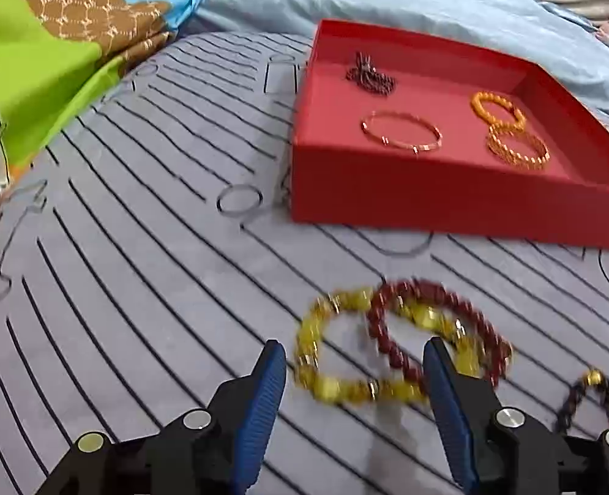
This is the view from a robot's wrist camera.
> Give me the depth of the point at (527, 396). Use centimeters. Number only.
13.6
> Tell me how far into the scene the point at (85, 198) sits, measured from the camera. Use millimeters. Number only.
203
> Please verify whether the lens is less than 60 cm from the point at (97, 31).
Yes
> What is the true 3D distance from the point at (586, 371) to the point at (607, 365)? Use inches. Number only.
0.7
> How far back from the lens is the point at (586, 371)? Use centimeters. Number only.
14.2
